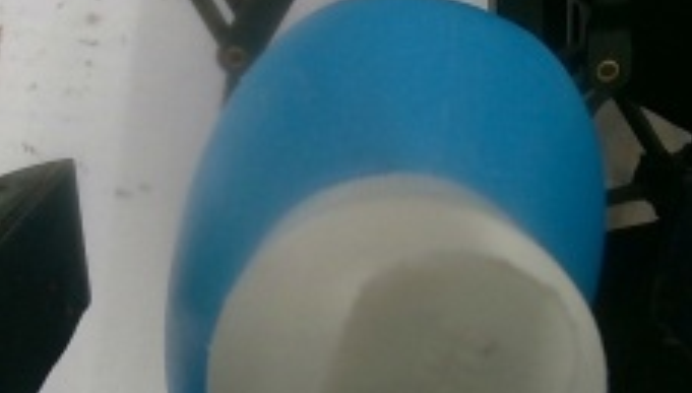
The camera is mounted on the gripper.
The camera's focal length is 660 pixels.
<question>Which sits further from the lens, the spot at <62, 4> or the spot at <641, 379>? Tell me briefly.</question>
<answer>Probably the spot at <641, 379>.</answer>
<question>Which sits further from the lens, the spot at <559, 1> or the spot at <62, 19>? Tell me briefly.</question>
<answer>Probably the spot at <62, 19>.</answer>
<question>Where along the depth axis is the spot at <141, 150>, counting from the camera? Give it in m. Tell me briefly.</question>
<answer>Approximately 0.270 m.</answer>
<question>Find the depth of the spot at <71, 114>. Give it in m. Tell me briefly.</question>
<answer>Estimated at 0.264 m.</answer>
<question>please estimate depth for the spot at <53, 120>
Give it in m. Tell me briefly.</question>
<answer>Around 0.264 m.</answer>
